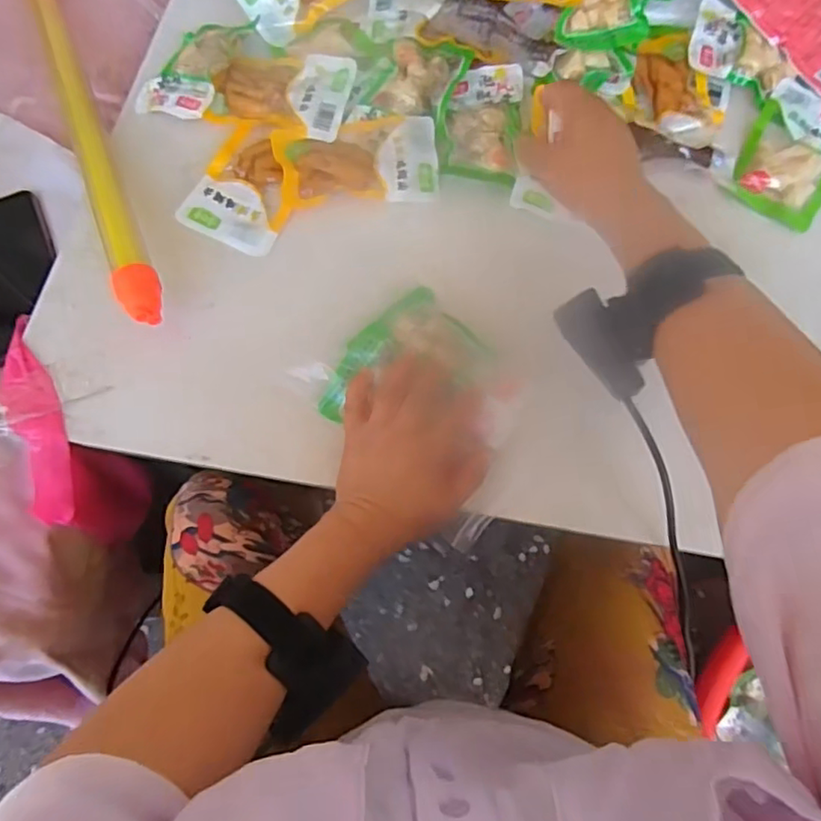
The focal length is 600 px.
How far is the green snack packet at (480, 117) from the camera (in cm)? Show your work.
Opposite edges: (487, 64), (487, 181)
Real size ≈ 10.2 cm
Size in pixels = 181 - 64 = 117 px
Distance from the camera = focal length × real size / size in pixels = 600 × 10.2 / 117 = 52.3 cm
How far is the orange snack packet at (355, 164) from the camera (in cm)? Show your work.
Opposite edges: (275, 158), (436, 144)
Real size ≈ 13.9 cm
Size in pixels = √((436 - 275)² + (158 - 144)²) = 162 px
Distance from the camera = focal length × real size / size in pixels = 600 × 13.9 / 162 = 51.5 cm
